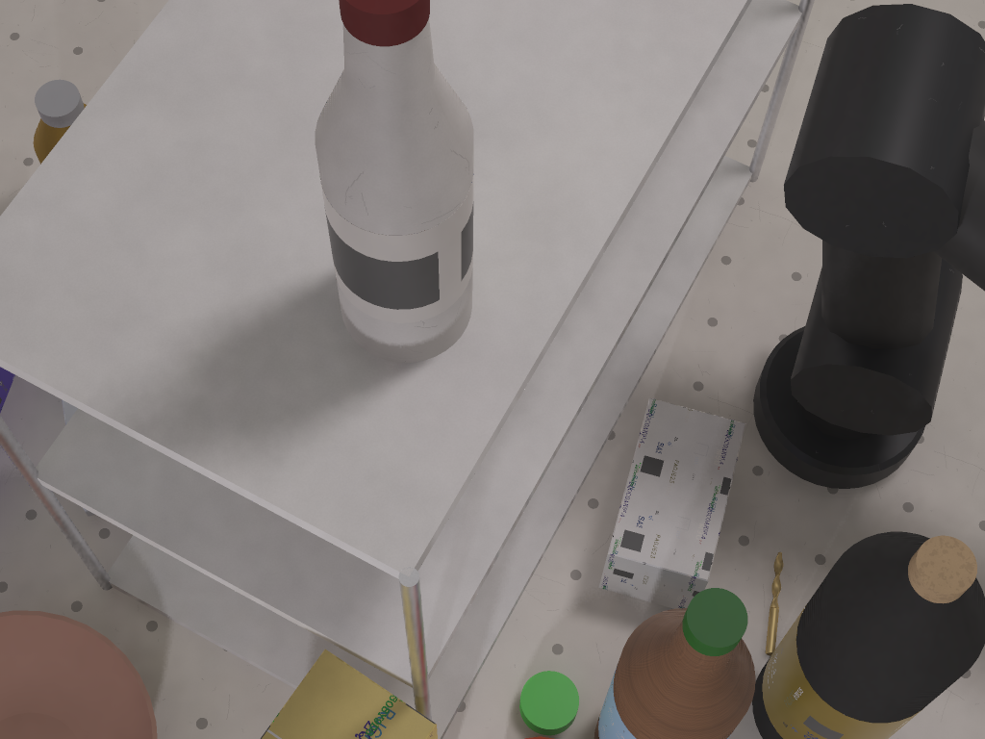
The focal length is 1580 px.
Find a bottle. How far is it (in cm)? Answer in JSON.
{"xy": [683, 674], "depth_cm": 82.2}
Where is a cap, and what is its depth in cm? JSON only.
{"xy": [549, 702], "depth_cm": 103.5}
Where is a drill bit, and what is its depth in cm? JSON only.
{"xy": [774, 607], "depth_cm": 107.8}
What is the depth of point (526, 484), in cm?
89.5
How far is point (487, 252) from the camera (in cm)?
73.2
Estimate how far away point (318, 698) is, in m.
0.844
